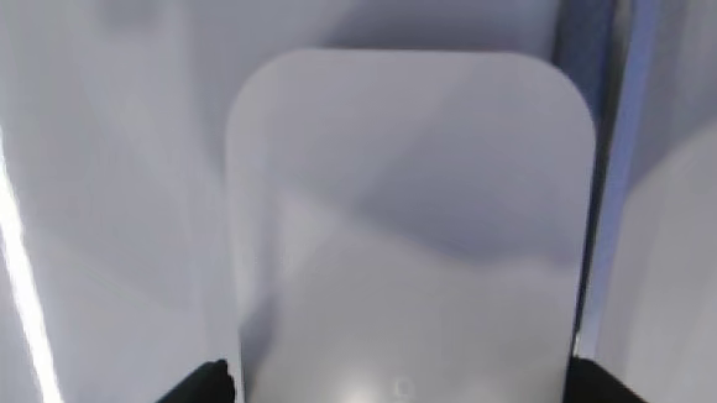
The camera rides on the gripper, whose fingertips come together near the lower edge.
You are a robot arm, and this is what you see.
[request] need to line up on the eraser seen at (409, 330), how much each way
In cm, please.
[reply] You point straight at the eraser seen at (409, 330) after moving 0.3cm to the right and 1.8cm up.
